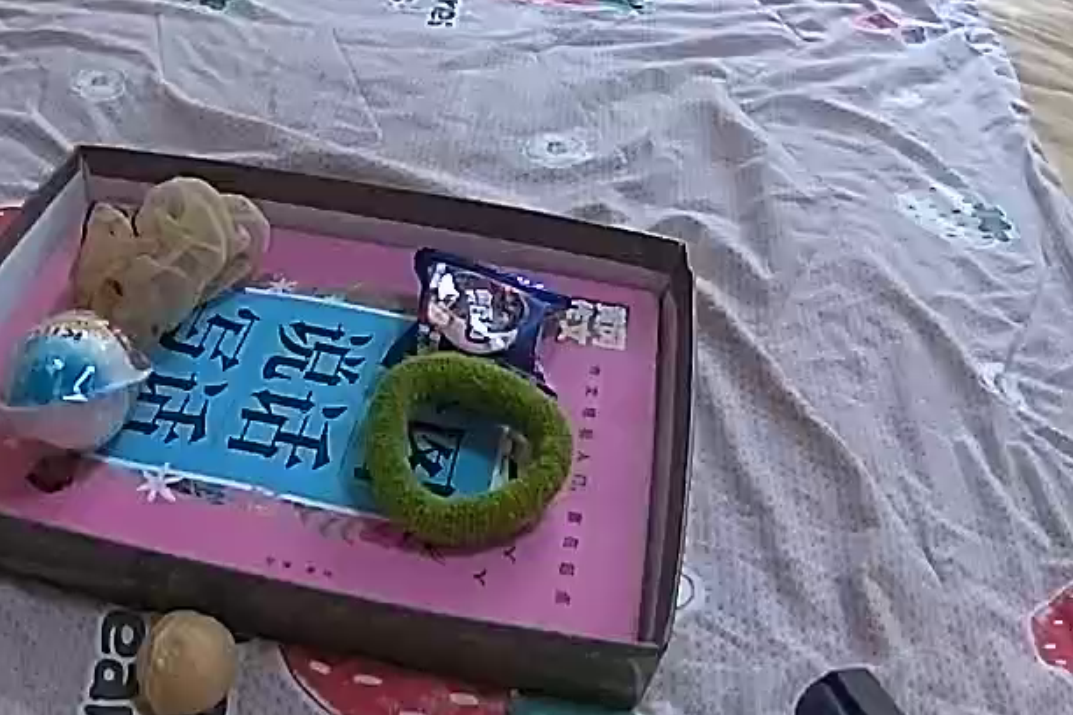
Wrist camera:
1. A box must be placed so both the blue-white ball and the blue snack packet at (x=483, y=304) are to its right in the image. Which one should it sit just beside, the blue snack packet at (x=483, y=304) or the blue-white ball?
The blue-white ball.
2. Suppose the blue-white ball gets nudged to the left in the picture; would it end up more centred?
No.
3. If the robot grabbed at the view's centre and missed the beige puff, which way should the next attempt move, right or left?
Left.
4. Which way in the image should the blue snack packet at (x=483, y=304) be dragged so it ends up nearer the beige puff, left or right?
Left.
